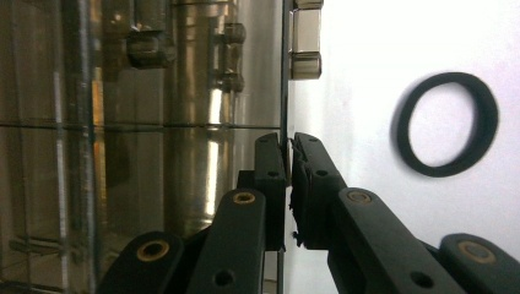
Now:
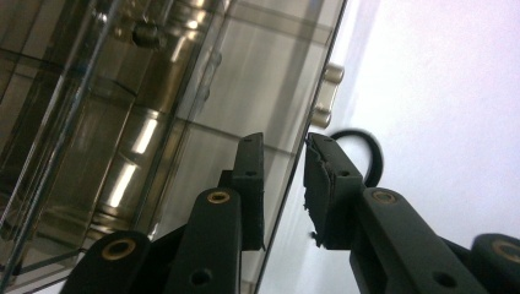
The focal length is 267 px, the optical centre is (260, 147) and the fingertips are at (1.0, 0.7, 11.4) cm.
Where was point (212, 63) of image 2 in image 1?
[234, 41]
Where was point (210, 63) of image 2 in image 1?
[231, 42]
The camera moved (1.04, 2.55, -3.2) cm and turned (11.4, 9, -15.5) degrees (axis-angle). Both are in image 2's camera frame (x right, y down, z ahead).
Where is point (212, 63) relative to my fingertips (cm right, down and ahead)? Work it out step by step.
In image 1: (234, 41)
Lens distortion: small
Without the rotation = (234, 41) rotated by (-11.4, -9, 15.5) degrees = (215, 88)
Parallax in y = 88 - 63 = 25 px
Pixels from centre = 88 - 147 = -59 px
Depth = (focal length * move down - pixels from centre * move ahead) / parallax = (267 * 2.55 - (-59) * (-3.2)) / 25 = (680.85 - 188.8) / 25 = 492.05 / 25 = 19.7 cm
Right of the camera = (x - centre x) * depth / focal length = (212 - 260) * 19.7 / 267 = -3.5 cm
Down from the camera = (y - centre y) * depth / focal length = (63 - 147) * 19.7 / 267 = -6.2 cm
Offset = (right, down, depth) - fingertips = (-3.5, -6.2, 19.7) - (1.0, 0.7, 11.4) = (-4.5, -6.9, 8.3) cm
Between the fingers? no
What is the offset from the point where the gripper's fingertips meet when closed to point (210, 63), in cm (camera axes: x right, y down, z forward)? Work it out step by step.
In image 1: (231, 42)
Lens distortion: small
Without the rotation = (231, 42) rotated by (-11.4, -9, 15.5) degrees = (212, 88)
Parallax in y = 88 - 63 = 25 px
Pixels from centre = 88 - 147 = -59 px
Depth = (focal length * move down - pixels from centre * move ahead) / parallax = (267 * 2.55 - (-59) * (-3.2)) / 25 = (680.85 - 188.8) / 25 = 492.05 / 25 = 19.7 cm
Right of the camera = (x - centre x) * depth / focal length = (210 - 260) * 19.7 / 267 = -3.7 cm
Down from the camera = (y - centre y) * depth / focal length = (63 - 147) * 19.7 / 267 = -6.2 cm
Offset = (right, down, depth) - fingertips = (-3.7, -6.2, 19.7) - (1.0, 0.7, 11.4) = (-4.7, -6.9, 8.3) cm
Between the fingers? no
